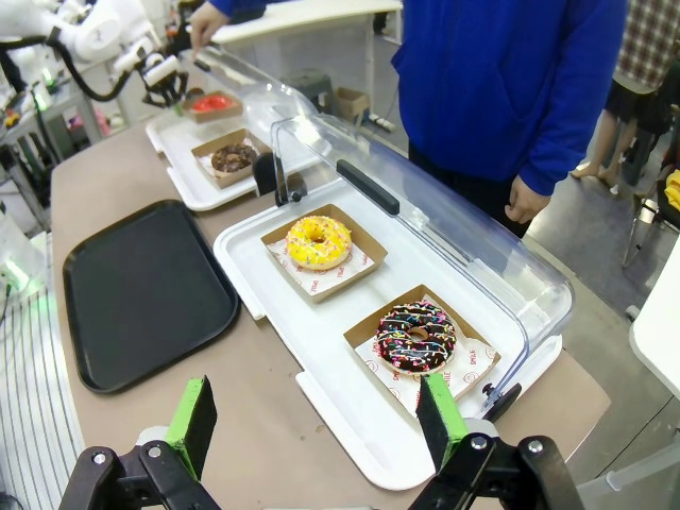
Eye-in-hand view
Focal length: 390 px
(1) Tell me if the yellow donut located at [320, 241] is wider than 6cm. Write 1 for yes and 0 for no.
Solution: 1
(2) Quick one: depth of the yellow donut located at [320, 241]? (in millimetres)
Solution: 559mm
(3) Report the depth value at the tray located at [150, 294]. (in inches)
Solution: 21.3in
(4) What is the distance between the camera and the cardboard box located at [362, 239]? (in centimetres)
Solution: 56.4cm
